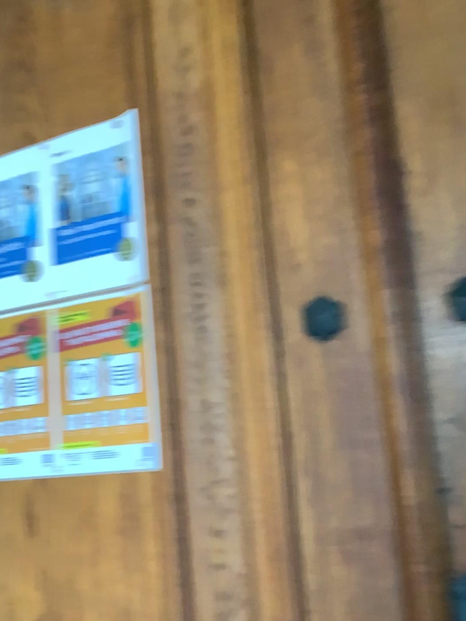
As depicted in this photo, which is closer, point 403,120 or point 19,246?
point 403,120

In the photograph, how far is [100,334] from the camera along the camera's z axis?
115cm

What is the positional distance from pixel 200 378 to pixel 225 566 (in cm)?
28

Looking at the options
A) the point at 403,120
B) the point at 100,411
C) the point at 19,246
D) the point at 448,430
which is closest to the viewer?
the point at 448,430

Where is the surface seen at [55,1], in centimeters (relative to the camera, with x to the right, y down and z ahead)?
(-34, -59, 131)

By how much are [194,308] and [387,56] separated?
18.3 inches

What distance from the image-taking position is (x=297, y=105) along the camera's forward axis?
106 cm

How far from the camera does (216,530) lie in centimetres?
102

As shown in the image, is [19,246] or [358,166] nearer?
[358,166]

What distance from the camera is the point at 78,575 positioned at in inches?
44.1

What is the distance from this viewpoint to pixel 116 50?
48.1 inches

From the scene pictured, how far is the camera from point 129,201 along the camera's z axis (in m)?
1.16

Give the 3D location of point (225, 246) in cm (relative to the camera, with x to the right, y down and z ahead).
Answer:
(-1, -10, 108)

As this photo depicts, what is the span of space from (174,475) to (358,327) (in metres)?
0.36

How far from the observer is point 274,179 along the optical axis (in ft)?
3.46

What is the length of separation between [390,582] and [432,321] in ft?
1.15

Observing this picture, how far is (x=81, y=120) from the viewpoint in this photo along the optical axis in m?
1.24

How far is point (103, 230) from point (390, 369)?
55 centimetres

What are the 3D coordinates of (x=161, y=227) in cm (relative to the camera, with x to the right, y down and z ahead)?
(-12, -13, 111)

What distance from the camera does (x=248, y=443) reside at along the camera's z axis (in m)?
1.01

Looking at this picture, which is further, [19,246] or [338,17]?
[19,246]

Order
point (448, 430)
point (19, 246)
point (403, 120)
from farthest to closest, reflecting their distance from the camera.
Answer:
point (19, 246) → point (403, 120) → point (448, 430)

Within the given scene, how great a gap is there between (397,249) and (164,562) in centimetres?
58
